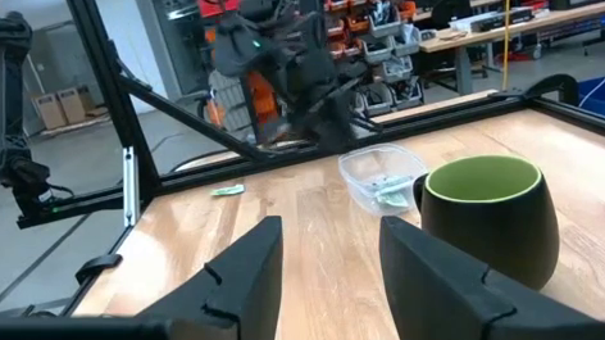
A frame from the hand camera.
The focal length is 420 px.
Which would the camera see as farther away: the table at (x=324, y=275) or the spot at (x=472, y=0)? The spot at (x=472, y=0).
Find the depth of the spot at (x=86, y=307). No need to be exact. 47 cm.
What distance separates the spot at (x=436, y=313) from the camera? No need to be exact. 7 cm.
please estimate depth for the spot at (x=413, y=12)
No need to be exact. 241 cm.
Which is the more faraway one, the spot at (x=533, y=44) or the spot at (x=323, y=96)? The spot at (x=533, y=44).
camera to the spot at (x=497, y=116) distance pls
No need to be exact. 75 cm.
The table at (x=324, y=275) from the spot at (x=323, y=96), distance? No need to be exact. 24 cm.
